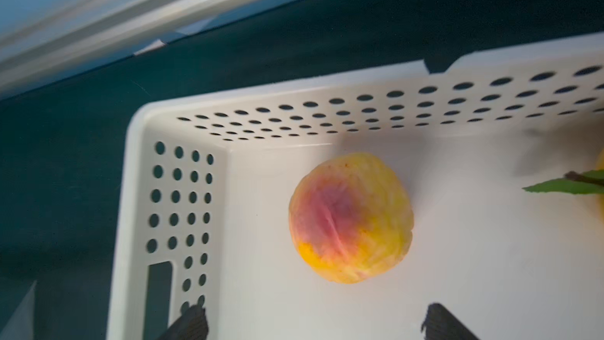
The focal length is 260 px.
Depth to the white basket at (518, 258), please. ~15.6cm
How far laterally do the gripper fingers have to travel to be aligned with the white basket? 12.3cm right
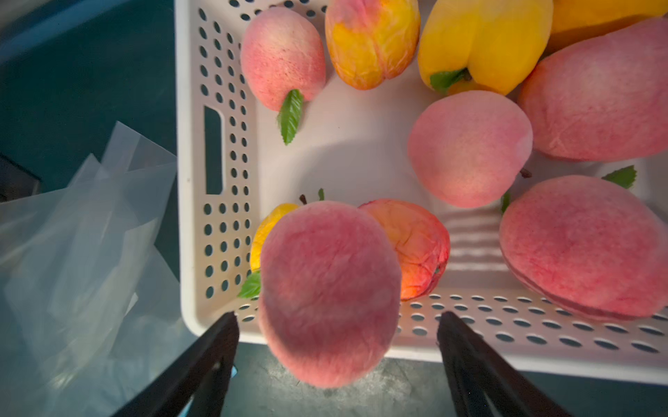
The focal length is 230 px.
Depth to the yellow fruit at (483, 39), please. ~14.3cm
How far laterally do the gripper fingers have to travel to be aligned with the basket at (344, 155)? 0.8cm right
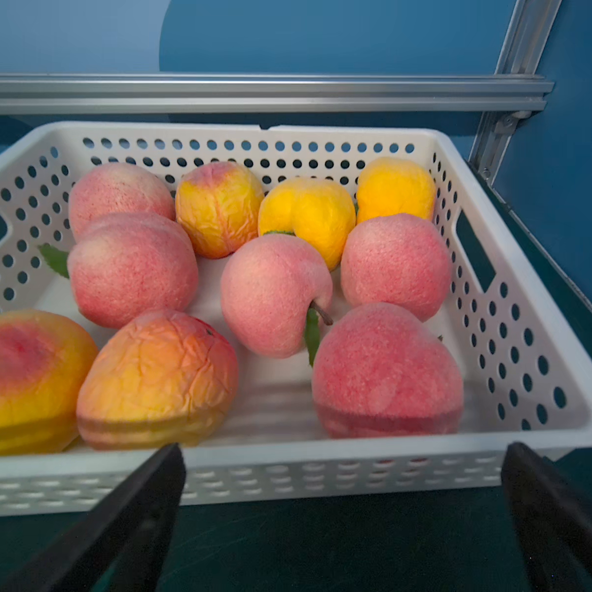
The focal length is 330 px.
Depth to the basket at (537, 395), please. ~15.8cm
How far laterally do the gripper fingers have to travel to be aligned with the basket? 9.3cm right
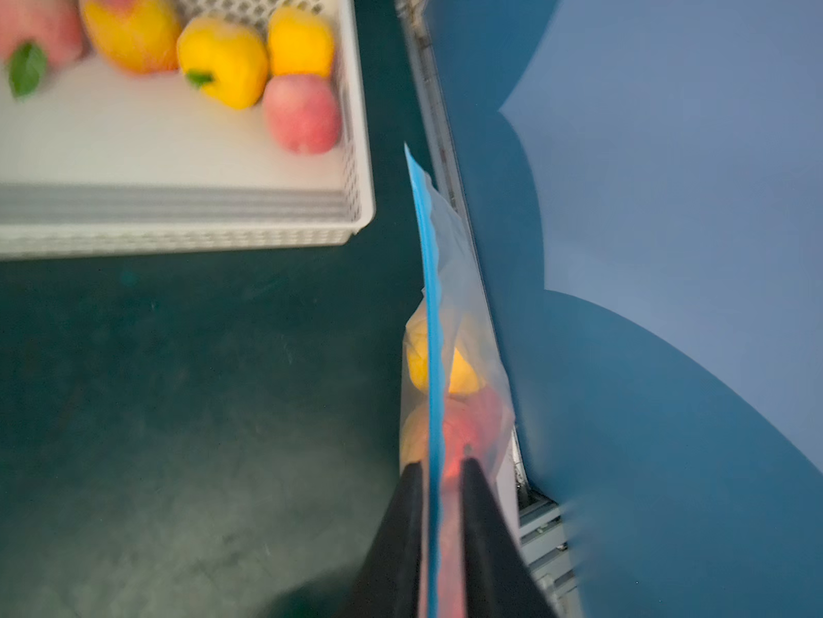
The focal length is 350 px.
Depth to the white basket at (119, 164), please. ~33.4cm
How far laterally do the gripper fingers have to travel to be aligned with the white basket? 31.1cm left
